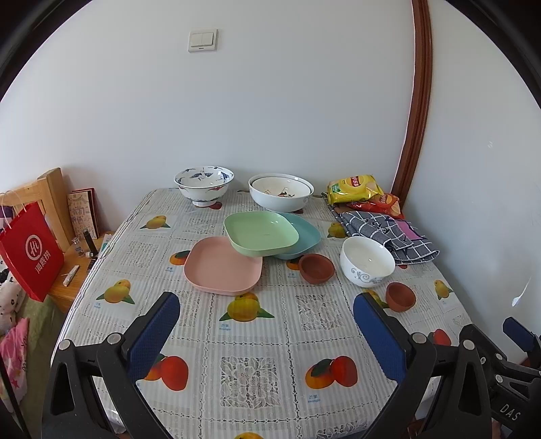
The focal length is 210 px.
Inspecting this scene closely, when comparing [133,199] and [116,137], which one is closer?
[116,137]

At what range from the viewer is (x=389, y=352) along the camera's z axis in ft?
0.214

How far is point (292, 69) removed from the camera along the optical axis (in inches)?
19.88

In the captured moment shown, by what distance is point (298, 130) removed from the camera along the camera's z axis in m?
0.629

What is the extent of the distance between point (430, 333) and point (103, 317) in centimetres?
61.9

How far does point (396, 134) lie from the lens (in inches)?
25.23

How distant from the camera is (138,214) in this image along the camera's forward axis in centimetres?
52.2

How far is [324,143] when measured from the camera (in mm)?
658

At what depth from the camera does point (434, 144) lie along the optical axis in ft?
1.747

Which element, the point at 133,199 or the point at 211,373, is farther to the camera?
the point at 133,199

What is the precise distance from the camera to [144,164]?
62.2cm

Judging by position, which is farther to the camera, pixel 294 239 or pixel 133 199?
pixel 133 199

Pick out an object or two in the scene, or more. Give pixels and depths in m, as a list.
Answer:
- table [264,398]: 0.211 m

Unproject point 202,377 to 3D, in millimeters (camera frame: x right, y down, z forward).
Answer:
(-88, 193, 225)

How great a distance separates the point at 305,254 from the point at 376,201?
36.2 centimetres

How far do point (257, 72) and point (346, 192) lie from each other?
482 mm

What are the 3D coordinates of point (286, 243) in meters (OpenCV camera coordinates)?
(0.039, 0.016, 0.423)

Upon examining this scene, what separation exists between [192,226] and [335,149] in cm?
54.7
